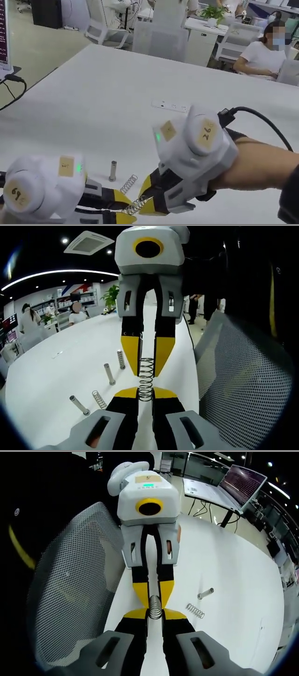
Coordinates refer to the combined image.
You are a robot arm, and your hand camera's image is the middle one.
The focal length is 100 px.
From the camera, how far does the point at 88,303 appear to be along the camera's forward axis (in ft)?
16.258

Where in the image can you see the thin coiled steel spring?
[145, 376]

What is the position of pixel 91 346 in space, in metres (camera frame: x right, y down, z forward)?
(-0.259, 0.019, 0.406)

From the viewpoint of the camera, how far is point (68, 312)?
2211 mm

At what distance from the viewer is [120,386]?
21.0cm

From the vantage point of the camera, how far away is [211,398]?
15.5 cm

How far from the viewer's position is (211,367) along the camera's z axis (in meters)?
0.214

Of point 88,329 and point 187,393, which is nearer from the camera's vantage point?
point 187,393

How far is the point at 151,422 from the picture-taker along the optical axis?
13.0 cm

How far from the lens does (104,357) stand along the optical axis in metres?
0.323

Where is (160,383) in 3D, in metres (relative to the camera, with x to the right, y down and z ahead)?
(0.031, 0.096, 0.217)

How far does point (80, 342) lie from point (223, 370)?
23.99 inches

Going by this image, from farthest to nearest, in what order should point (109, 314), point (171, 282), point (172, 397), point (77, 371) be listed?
1. point (109, 314)
2. point (77, 371)
3. point (171, 282)
4. point (172, 397)

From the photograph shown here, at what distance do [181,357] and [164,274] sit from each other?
258mm

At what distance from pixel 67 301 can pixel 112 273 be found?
285.3 cm

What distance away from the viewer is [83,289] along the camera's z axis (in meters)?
4.455

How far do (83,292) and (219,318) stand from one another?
6543mm

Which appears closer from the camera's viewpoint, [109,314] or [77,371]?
[77,371]
